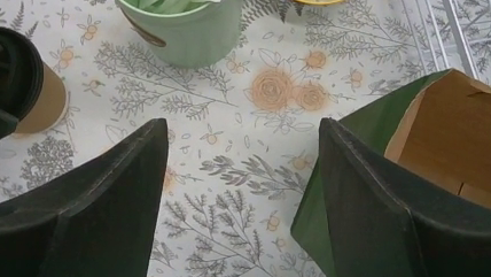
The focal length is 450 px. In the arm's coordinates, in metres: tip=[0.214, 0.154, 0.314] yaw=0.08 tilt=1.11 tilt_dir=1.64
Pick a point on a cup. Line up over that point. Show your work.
Cup: pixel (193, 38)
Going straight down, the gripper lands at: (243, 165)
Offset right in the picture: about -0.040 m
Offset up in the picture: about 0.097 m
Picture right, in the arm's axes = (cos(yaw), sin(yaw)) = (cos(0.08), sin(0.08)) = (0.997, 0.080)
Picture up, in the arm's axes = (-sin(yaw), cos(yaw)) = (-0.080, 0.997)
Move = offset right * picture right + offset up * picture up = -0.040 * (0.997, 0.080) + 0.097 * (-0.080, 0.997) = (-0.048, 0.094) m
New position = tip + move = (0.214, 0.154) + (-0.048, 0.094) = (0.166, 0.248) m
Length of the move = sqrt((-0.048)^2 + 0.094^2) = 0.106 m
Lined up before moving (within 0.02 m)? 0.106 >= 0.02, so no
